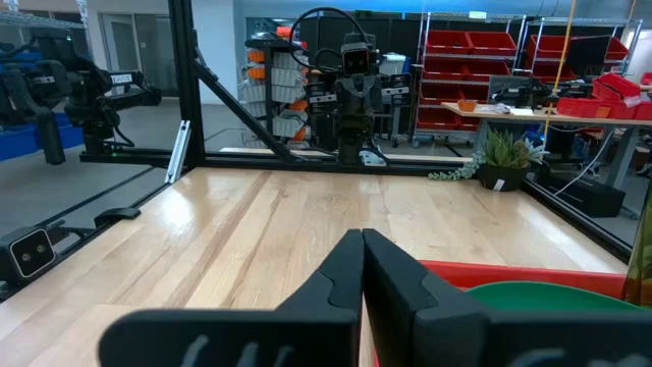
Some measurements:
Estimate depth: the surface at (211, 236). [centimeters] 47.4 cm
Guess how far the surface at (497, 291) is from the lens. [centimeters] 31.8 cm
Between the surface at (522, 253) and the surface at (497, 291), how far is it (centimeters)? 17.1 cm
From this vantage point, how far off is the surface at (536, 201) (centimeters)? 63.6 cm
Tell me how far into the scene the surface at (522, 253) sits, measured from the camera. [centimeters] 45.3 cm
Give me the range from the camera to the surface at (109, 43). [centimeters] 441.9 cm
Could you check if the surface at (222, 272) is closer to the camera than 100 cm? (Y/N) Y
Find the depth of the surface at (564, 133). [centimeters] 321.8 cm
